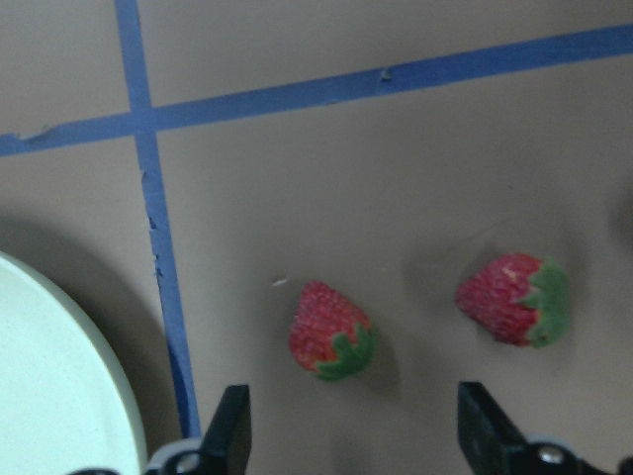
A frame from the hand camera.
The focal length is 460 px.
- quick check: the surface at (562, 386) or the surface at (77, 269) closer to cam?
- the surface at (562, 386)
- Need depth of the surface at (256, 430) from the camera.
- roughly 20.7 cm
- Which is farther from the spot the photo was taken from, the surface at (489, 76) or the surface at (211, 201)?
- the surface at (211, 201)
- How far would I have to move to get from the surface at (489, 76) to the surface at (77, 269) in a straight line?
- roughly 19.1 cm
